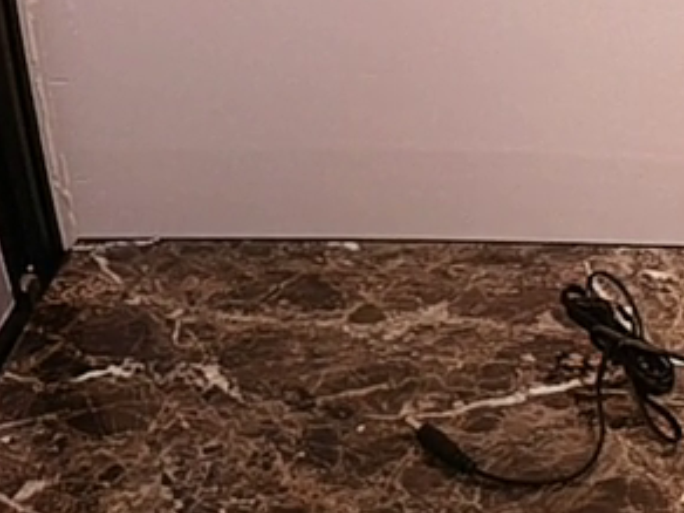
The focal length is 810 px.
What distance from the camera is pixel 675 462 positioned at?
28.6 centimetres

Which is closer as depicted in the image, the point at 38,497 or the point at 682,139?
the point at 38,497

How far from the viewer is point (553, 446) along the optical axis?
0.975 ft

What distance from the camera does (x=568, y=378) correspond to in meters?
0.33

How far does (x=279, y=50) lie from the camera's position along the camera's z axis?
41.1 cm

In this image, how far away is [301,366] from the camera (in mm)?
343

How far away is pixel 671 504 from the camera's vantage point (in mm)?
268

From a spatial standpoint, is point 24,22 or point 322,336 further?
point 24,22

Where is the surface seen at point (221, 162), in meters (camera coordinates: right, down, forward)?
(-0.068, -0.053, 0.448)

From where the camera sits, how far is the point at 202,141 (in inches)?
17.37

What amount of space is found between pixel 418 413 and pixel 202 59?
0.22m

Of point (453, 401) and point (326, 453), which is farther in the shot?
point (453, 401)

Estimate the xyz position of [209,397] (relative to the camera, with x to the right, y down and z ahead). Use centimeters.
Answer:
(-5.5, 5.8, 32.6)

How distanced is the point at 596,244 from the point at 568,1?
13.5cm

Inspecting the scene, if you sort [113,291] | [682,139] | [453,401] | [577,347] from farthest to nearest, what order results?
[682,139], [113,291], [577,347], [453,401]

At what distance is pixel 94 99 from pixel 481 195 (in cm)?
22.4

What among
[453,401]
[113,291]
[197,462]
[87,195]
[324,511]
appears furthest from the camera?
[87,195]

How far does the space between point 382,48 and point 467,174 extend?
0.09 metres

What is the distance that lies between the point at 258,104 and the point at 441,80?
98 millimetres

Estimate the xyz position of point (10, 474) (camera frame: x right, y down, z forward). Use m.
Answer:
(-0.129, 0.084, 0.286)

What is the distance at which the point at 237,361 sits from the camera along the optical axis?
1.133 ft

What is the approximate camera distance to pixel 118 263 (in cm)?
41.6

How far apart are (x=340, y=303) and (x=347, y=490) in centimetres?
12.0
